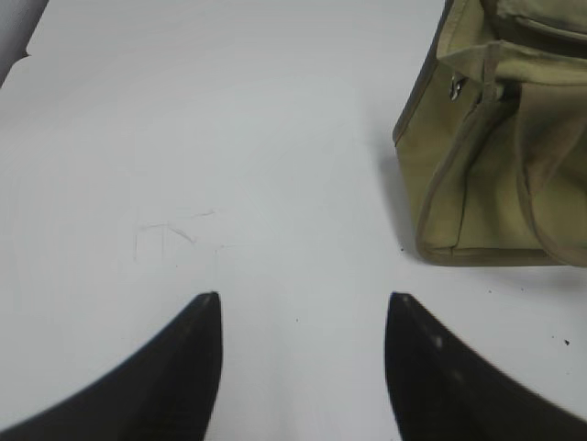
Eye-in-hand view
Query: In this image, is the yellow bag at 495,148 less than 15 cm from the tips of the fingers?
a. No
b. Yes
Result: a
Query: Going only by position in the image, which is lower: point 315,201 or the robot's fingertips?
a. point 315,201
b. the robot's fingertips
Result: b
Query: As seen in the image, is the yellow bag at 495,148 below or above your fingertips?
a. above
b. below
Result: a
